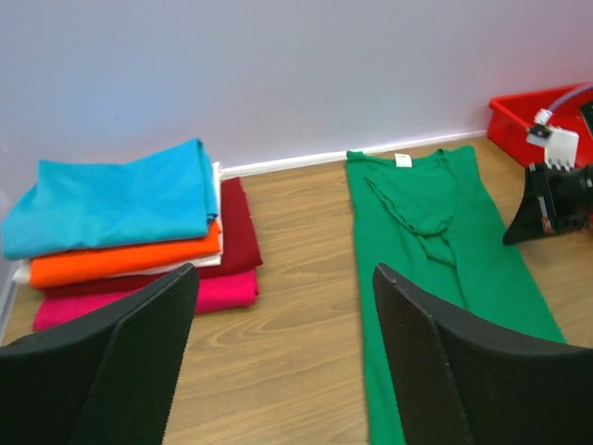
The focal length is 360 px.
Operator: Which of the point at (x=286, y=394) and the point at (x=379, y=260) is at the greater distance from the camera?
Options: the point at (x=379, y=260) | the point at (x=286, y=394)
Robot: the point at (x=379, y=260)
Operator: Which of the point at (x=389, y=14) and the point at (x=29, y=293) is at the greater distance from the camera?
Options: the point at (x=29, y=293) | the point at (x=389, y=14)
Robot: the point at (x=389, y=14)
Operator: Which of the point at (x=43, y=54) and the point at (x=513, y=58) is at the greater distance from the camera?
Options: the point at (x=513, y=58) | the point at (x=43, y=54)
Robot: the point at (x=513, y=58)
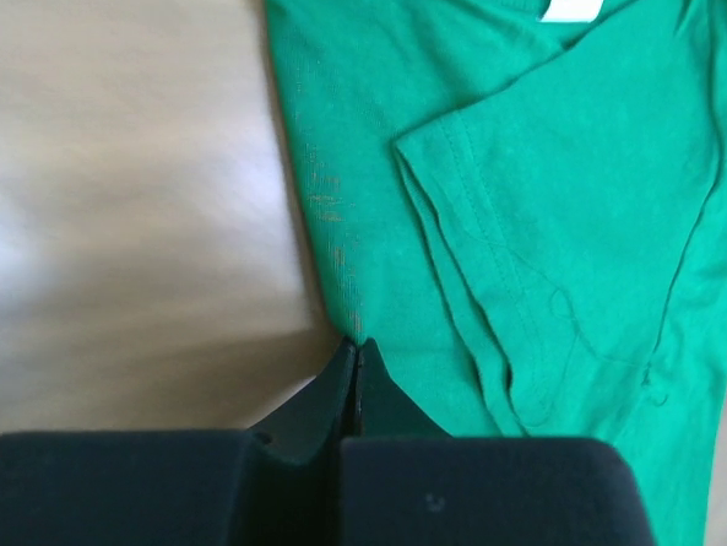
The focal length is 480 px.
Operator: Which of the point at (x=517, y=400) and the point at (x=107, y=106) is at the greater distance from the camera?
Options: the point at (x=107, y=106) | the point at (x=517, y=400)
Robot: the point at (x=517, y=400)
Operator: Which of the point at (x=533, y=90) and the point at (x=150, y=409) is at the greater distance from the camera?
Options: the point at (x=533, y=90) | the point at (x=150, y=409)
Robot: the point at (x=533, y=90)
Operator: Which of the point at (x=158, y=124) and the point at (x=624, y=50) is at the greater distance from the camera?
Options: the point at (x=158, y=124) | the point at (x=624, y=50)
Robot: the point at (x=624, y=50)
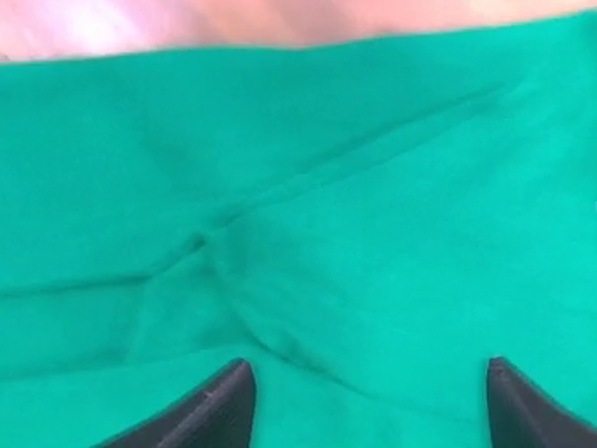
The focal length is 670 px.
Operator: Which of the point at (x=543, y=408) and the point at (x=244, y=274) is at the greater distance from the camera?
Options: the point at (x=244, y=274) | the point at (x=543, y=408)
Robot: the point at (x=244, y=274)
